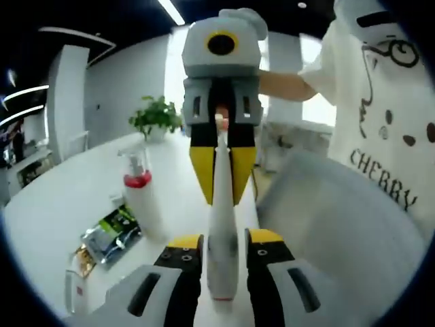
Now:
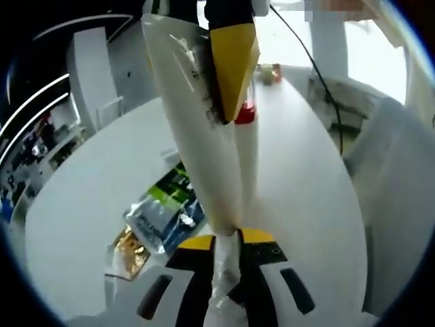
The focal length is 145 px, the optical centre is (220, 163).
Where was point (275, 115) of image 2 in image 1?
hidden
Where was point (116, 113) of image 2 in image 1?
[81, 147]
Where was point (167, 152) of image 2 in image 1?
[114, 196]
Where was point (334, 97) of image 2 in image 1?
[285, 140]
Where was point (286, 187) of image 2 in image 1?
[192, 228]
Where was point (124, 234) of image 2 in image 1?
[80, 249]
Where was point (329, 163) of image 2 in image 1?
[239, 209]
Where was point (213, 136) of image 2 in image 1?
moved
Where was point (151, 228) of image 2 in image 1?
[98, 247]
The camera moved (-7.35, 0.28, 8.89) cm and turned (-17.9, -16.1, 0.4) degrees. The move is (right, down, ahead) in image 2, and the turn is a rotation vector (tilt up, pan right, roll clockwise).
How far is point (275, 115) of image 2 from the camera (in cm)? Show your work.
In image 1: hidden, so can't triangulate
Depth by eye ≈ 42.0 cm
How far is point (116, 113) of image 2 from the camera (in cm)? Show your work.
In image 1: (81, 147)
Lens distortion: too large to triangulate
Depth by eye ≈ 95.1 cm
